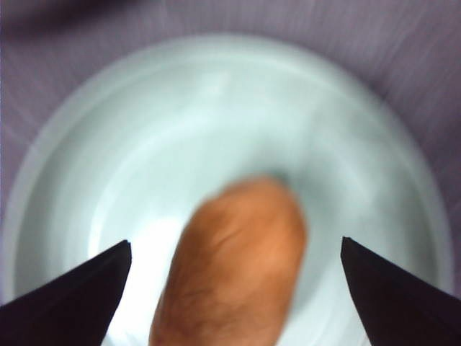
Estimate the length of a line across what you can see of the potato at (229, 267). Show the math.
Real size ~ 4.3 cm
Opposite edges: (176, 250), (295, 289)
Size in the image = sqrt((295 - 176)**2 + (289 - 250)**2) = 125 px
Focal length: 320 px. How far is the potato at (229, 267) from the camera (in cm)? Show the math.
Distance from the camera = focal length * real size / size in the image = 320 * 4.3 / 125 = 11.0 cm
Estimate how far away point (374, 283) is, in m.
0.097
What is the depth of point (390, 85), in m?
0.161
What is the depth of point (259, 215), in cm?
10.4
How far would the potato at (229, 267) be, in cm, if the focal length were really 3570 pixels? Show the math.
Distance from the camera = focal length * real size / size in the image = 3570 * 4.3 / 125 = 122.8 cm
